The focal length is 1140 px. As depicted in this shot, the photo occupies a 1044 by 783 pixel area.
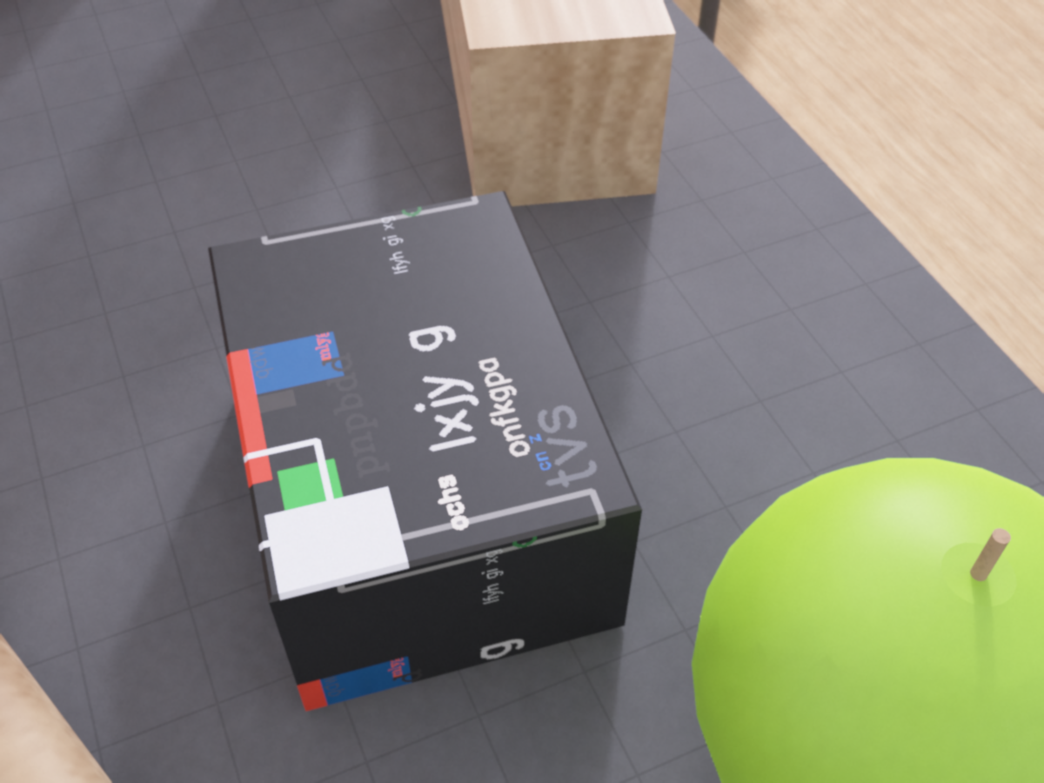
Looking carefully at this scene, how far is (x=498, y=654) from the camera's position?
22.8cm

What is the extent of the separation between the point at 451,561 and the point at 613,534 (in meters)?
0.03

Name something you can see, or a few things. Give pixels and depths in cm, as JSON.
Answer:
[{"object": "box", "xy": [419, 448], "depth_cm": 20.9}]

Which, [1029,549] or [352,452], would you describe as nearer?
[1029,549]

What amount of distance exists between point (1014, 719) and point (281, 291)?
155mm

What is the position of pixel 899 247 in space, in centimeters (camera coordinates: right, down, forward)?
(10.1, -3.9, 30.7)

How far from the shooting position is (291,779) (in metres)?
0.21

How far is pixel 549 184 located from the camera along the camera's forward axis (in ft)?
1.03

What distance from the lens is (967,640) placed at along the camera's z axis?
0.524ft

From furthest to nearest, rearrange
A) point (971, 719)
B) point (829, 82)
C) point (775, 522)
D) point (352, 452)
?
point (829, 82), point (352, 452), point (775, 522), point (971, 719)

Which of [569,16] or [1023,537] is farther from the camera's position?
[569,16]

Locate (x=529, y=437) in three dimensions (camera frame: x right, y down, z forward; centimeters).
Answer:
(0.1, 0.8, 21.0)

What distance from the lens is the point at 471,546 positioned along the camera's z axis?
19.5cm

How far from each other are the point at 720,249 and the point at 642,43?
0.06m

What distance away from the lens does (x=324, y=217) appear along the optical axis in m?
0.31

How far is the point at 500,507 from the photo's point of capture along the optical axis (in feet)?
0.66

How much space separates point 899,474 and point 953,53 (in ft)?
6.54

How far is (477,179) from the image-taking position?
12.13 inches
